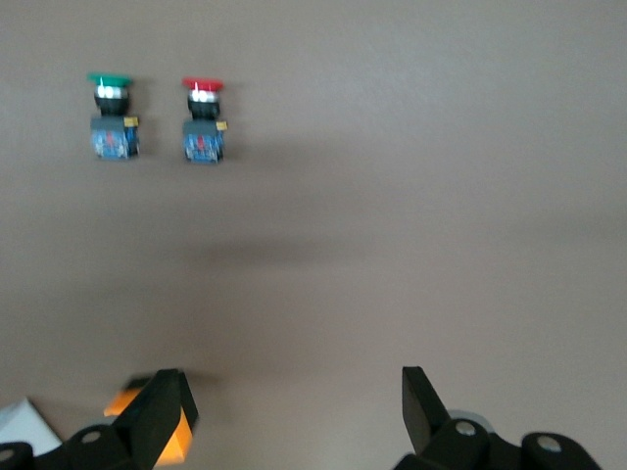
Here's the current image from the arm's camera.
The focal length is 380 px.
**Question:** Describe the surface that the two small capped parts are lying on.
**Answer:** It is a plain greyish-beige surface with soft, blurry shadows and no printed pattern.

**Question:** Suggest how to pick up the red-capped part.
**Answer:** Close the fingers gently around the sides of its body, keeping clear of the neighbouring part.

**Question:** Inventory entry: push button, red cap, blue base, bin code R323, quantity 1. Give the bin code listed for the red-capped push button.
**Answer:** R323

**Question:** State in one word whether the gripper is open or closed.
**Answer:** Open

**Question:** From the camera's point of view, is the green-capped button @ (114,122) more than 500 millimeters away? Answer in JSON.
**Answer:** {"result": false}

